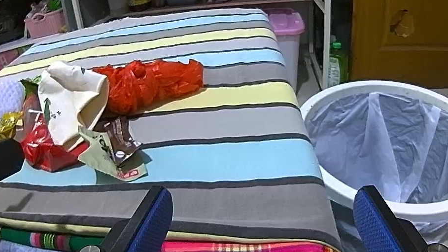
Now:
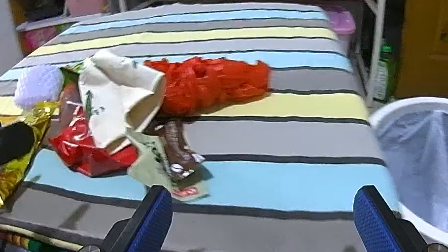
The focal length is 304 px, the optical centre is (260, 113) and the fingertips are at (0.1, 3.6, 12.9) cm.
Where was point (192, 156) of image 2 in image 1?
[133, 143]
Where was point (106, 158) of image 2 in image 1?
[63, 153]
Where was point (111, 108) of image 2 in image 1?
[66, 112]
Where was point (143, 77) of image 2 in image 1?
[90, 81]
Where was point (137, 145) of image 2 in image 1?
[88, 139]
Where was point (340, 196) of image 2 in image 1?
[259, 166]
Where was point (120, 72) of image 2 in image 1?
[71, 79]
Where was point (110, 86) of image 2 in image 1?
[65, 92]
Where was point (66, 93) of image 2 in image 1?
[28, 103]
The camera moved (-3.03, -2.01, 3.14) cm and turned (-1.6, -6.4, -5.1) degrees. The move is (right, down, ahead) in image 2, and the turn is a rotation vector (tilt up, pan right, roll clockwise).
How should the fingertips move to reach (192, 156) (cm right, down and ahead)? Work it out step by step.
Same point in image 1: (133, 143)
Lens distortion: small
Corrected for the turn = (133, 143) rotated by (1.6, 6.4, 5.1) degrees = (170, 124)
Parallax in y = 124 - 156 = -32 px
Pixels from centre = 124 - 113 = 11 px
Depth = (focal length * move down - pixels from centre * move ahead) / parallax = (304 * (-2.01) - 11 * 3.14) / (-32) = (-611.04 - 34.54) / (-32) = -645.58 / (-32) = 20.2 cm
Right of the camera = (x - centre x) * depth / focal length = (192 - 260) * 20.2 / 304 = -4.5 cm
Down from the camera = (y - centre y) * depth / focal length = (156 - 113) * 20.2 / 304 = 2.9 cm
From the fingertips = (right, down, depth) - fingertips = (-4.5, 2.9, 20.2) - (0.1, 3.6, 12.9) = (-4.6, -0.7, 7.3) cm
Would closing now pinch that exact spot? no
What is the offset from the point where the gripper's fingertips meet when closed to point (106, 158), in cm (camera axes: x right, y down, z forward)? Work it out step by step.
Same point in image 1: (63, 153)
Lens distortion: large, but it has little effect on this depth
Corrected for the turn = (63, 153) rotated by (1.6, 6.4, 5.1) degrees = (106, 127)
Parallax in y = 127 - 158 = -31 px
Pixels from centre = 127 - 113 = 14 px
Depth = (focal length * move down - pixels from centre * move ahead) / parallax = (304 * (-2.01) - 14 * 3.14) / (-31) = (-611.04 - 43.96) / (-31) = -655 / (-31) = 21.1 cm
Right of the camera: about -11.8 cm
Down from the camera: about 3.4 cm
From the fingertips = (right, down, depth) - fingertips = (-11.8, 3.4, 21.1) - (0.1, 3.6, 12.9) = (-11.9, -0.2, 8.2) cm
Would closing now pinch that exact spot? no
